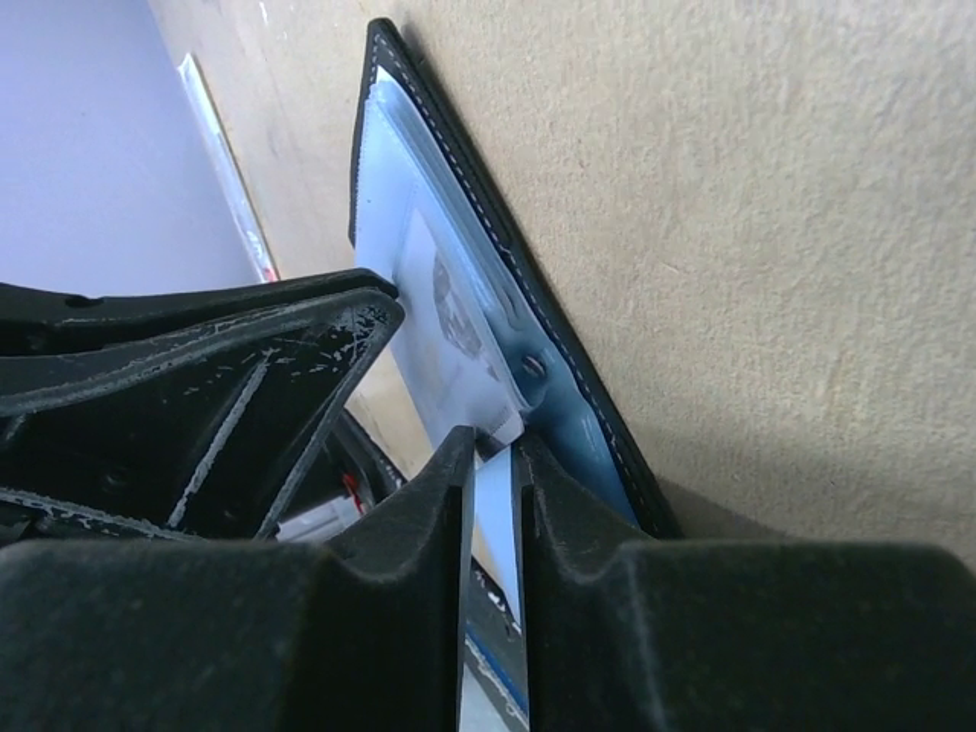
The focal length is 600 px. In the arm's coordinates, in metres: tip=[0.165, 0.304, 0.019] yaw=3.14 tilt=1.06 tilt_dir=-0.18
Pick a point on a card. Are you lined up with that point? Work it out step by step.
Card: at (444, 305)
Going straight down, the gripper lands at: (493, 437)
Gap right in the picture ~ -0.020 m
Gap up in the picture ~ 0.029 m
Picture right, in the arm's axes = (cos(yaw), sin(yaw)) = (cos(3.14), sin(3.14)) = (-1.000, 0.002)
Picture up, in the arm's axes = (-sin(yaw), cos(yaw)) = (-0.002, -1.000)
Move = gap right * picture right + gap up * picture up = -0.020 * (-1.000, 0.002) + 0.029 * (-0.002, -1.000) = (0.020, -0.029) m
Goal = tip + move = (0.165, 0.304) + (0.020, -0.029) = (0.185, 0.275) m
Length of the move = sqrt(0.020**2 + (-0.029)**2) = 0.035 m
Lined up (within 0.02 m)? 0.035 >= 0.02, so no
